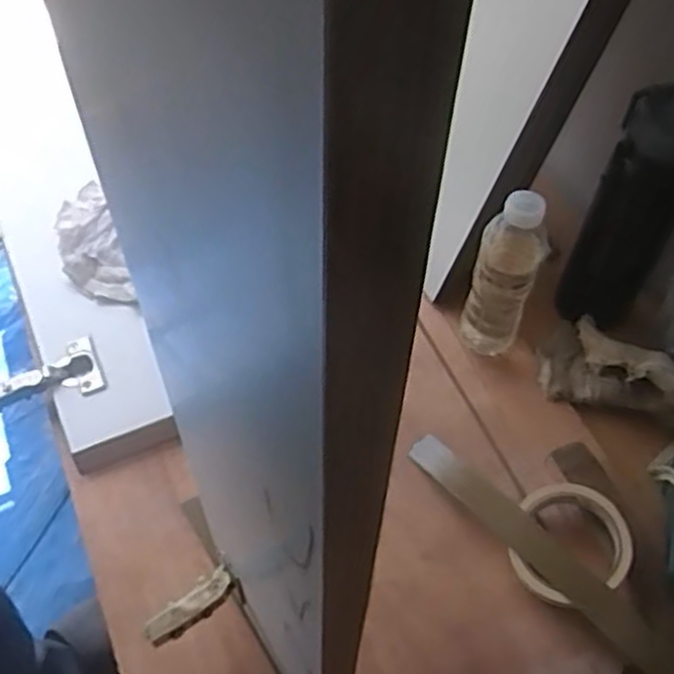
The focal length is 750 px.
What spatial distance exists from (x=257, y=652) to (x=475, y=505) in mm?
214

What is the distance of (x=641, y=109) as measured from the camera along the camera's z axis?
0.621 metres

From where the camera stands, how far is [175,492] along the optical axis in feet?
2.154

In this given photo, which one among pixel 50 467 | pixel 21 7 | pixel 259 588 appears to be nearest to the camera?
pixel 259 588

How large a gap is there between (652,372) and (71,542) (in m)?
0.978

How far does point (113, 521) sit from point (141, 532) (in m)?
0.026

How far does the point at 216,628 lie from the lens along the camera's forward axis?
0.581 metres

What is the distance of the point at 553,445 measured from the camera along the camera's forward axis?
66.4 centimetres

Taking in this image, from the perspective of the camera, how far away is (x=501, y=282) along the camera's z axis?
0.653 metres

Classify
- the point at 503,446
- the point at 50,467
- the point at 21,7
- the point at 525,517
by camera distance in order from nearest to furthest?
the point at 525,517 → the point at 503,446 → the point at 21,7 → the point at 50,467

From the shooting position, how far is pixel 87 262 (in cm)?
76.2

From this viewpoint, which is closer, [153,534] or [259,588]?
[259,588]

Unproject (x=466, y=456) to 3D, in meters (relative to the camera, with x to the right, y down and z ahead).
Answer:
(0.120, 0.111, 0.690)

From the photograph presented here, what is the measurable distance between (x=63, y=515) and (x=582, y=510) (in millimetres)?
942

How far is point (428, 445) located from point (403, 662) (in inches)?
7.33

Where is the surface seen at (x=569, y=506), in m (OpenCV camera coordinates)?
(0.200, 0.146, 0.639)

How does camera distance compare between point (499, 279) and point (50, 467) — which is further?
point (50, 467)

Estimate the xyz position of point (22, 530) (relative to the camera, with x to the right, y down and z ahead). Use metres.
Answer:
(-0.524, 0.324, 1.259)

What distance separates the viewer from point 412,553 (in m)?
0.625

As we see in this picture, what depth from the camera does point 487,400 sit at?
0.719 metres

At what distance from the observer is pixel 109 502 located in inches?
25.58

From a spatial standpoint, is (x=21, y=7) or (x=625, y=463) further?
(x=21, y=7)

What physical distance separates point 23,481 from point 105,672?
398mm
